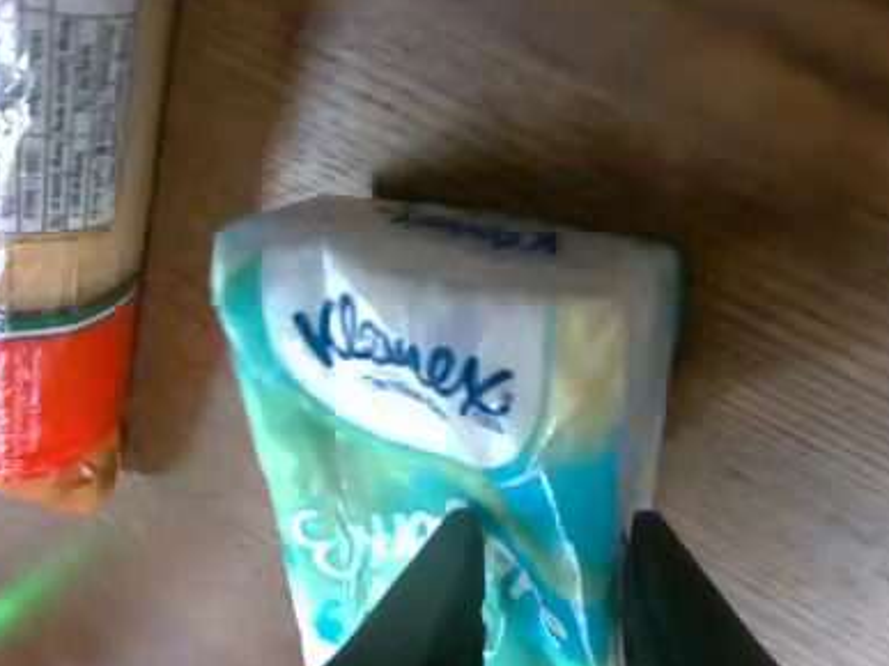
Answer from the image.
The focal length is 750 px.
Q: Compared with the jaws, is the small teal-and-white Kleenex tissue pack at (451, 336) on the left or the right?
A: Left
